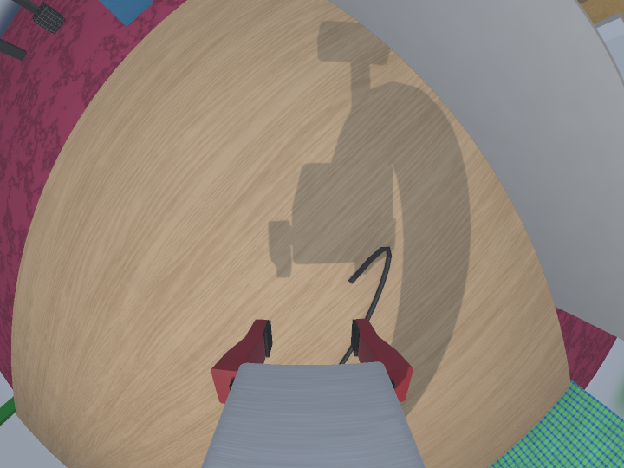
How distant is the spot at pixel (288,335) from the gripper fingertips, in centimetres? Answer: 9.6 centimetres
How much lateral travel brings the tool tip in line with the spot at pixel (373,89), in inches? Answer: Right 2.6 inches
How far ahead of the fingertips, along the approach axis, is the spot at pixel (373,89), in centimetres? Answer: 8.7 centimetres
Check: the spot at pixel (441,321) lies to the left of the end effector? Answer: No
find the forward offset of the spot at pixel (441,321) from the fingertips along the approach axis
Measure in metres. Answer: 0.086 metres
